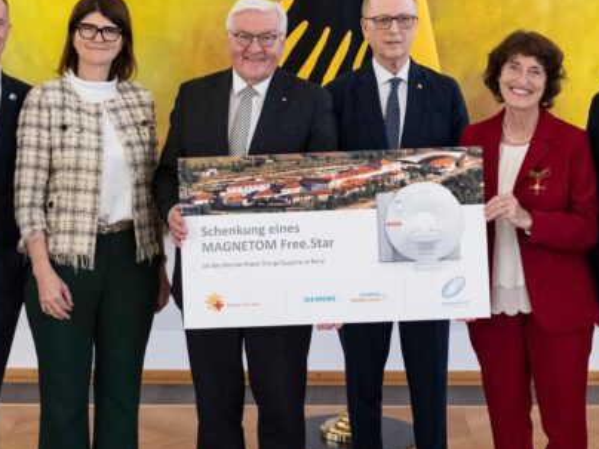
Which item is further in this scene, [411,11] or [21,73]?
[21,73]

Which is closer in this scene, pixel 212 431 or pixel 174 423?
pixel 212 431

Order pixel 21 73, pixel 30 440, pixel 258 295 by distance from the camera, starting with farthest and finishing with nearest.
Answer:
pixel 21 73 → pixel 30 440 → pixel 258 295

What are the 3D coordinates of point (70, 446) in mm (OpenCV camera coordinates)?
(-679, 659, 3173)

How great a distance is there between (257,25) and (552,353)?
124 cm

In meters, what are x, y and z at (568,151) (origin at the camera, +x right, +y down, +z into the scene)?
(0.74, -0.20, 3.11)

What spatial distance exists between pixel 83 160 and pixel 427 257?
988mm

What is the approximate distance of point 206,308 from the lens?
2981 millimetres

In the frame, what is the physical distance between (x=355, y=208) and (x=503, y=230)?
1.52ft

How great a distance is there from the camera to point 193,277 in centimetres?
299

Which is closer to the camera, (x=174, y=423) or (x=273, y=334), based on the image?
(x=273, y=334)

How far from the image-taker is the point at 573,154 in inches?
123

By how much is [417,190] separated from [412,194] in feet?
0.06

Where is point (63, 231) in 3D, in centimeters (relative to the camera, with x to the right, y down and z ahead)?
(-66, 2, 302)

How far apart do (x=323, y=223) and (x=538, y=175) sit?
612mm

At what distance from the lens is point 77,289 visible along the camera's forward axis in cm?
307

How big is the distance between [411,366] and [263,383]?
57 cm

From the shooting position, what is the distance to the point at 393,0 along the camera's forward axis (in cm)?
334

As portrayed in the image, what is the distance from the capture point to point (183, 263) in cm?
300

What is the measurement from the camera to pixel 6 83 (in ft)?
10.9

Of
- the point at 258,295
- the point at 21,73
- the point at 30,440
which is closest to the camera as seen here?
the point at 258,295

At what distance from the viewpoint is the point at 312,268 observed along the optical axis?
303cm

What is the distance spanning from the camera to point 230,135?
3.15 metres
